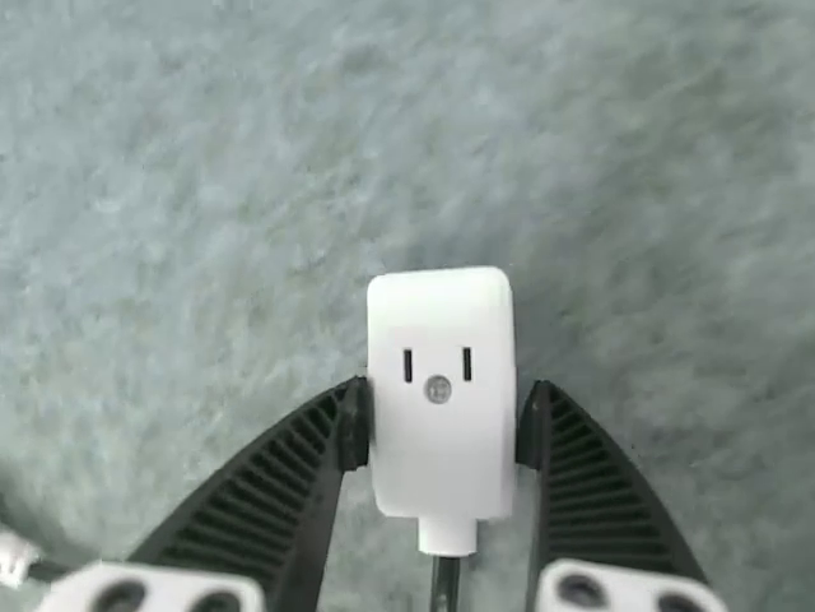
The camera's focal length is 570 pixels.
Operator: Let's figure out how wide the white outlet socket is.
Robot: I'd say 2.9 cm.
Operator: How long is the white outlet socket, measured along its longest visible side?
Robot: I make the white outlet socket about 6.1 cm.
